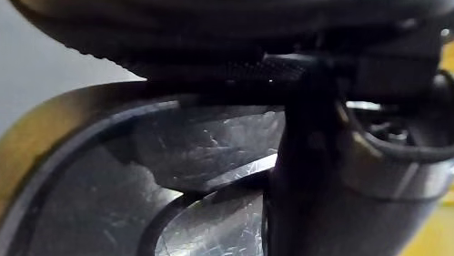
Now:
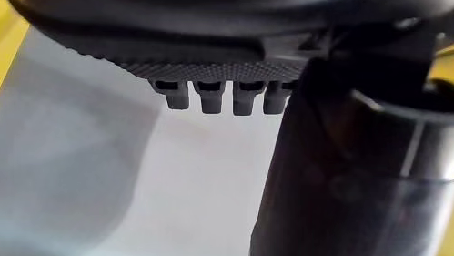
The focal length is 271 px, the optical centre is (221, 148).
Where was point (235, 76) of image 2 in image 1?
on the gripper
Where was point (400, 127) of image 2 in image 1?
on the gripper
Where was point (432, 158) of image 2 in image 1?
on the gripper
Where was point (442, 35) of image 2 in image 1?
on the gripper
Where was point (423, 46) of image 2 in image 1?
on the gripper
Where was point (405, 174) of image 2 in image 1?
on the gripper
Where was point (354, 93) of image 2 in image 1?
on the gripper
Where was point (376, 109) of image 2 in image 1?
on the gripper
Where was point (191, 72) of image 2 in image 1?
on the gripper
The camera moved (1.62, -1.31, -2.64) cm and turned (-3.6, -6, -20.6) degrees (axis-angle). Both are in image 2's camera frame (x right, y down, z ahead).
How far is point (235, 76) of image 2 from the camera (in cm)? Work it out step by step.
Match in image 1: it moves with the camera, so can't triangulate
Depth by eye ≈ 8.7 cm
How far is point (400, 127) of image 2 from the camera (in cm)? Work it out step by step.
Match in image 1: it moves with the camera, so can't triangulate
Depth by eye ≈ 4.1 cm
